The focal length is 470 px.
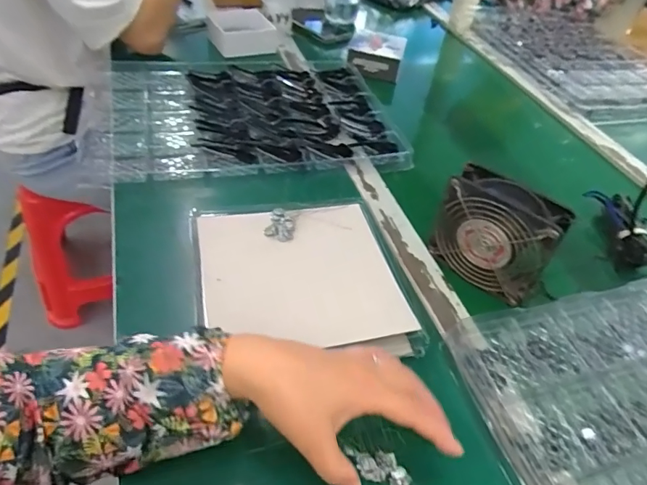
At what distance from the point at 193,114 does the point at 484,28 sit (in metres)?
0.83

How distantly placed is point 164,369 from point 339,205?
0.31 metres

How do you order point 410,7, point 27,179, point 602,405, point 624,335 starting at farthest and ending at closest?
point 410,7, point 27,179, point 624,335, point 602,405

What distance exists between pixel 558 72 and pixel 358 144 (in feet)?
1.83

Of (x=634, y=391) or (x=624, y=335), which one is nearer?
(x=634, y=391)

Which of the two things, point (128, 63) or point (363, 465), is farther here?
point (128, 63)

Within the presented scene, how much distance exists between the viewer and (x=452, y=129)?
144.7 cm

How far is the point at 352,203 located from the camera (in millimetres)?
567

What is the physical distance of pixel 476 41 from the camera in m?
1.10

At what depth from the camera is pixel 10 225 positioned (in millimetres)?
1617

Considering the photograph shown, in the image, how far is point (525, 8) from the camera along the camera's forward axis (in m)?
1.29

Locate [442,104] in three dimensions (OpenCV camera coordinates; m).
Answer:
(0.350, -0.408, 1.386)

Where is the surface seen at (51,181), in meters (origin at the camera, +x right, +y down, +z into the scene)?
(-0.583, -0.131, 1.004)

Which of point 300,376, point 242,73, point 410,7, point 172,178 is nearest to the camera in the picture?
point 300,376

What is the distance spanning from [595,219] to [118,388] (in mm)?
646

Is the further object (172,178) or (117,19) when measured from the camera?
(117,19)

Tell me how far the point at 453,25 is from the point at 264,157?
2.529 feet

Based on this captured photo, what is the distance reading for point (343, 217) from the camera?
0.54 metres

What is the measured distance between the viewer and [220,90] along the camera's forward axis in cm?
76.3

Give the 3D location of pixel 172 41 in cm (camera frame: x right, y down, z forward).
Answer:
(-30.7, -40.9, 95.8)

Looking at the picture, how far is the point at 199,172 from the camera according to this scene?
60.3 centimetres

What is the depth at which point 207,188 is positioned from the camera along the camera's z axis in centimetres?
60.4

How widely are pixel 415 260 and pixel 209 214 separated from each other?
242 millimetres
